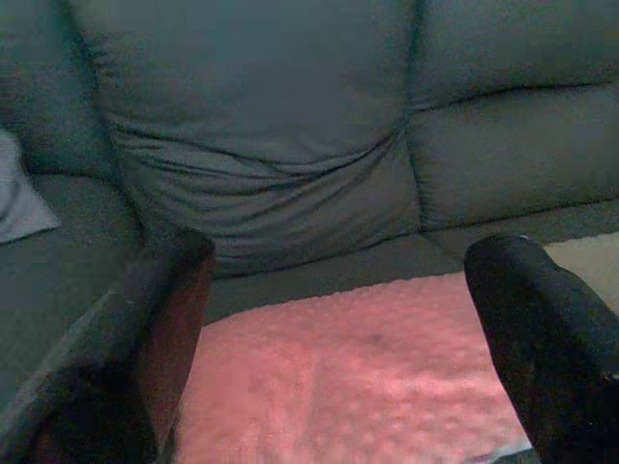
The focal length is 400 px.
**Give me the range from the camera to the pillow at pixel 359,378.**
about 332 millimetres

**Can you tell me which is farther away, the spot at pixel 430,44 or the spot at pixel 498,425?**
the spot at pixel 430,44

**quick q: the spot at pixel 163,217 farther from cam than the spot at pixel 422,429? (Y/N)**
Y

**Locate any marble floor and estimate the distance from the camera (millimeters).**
I can't spot any marble floor.

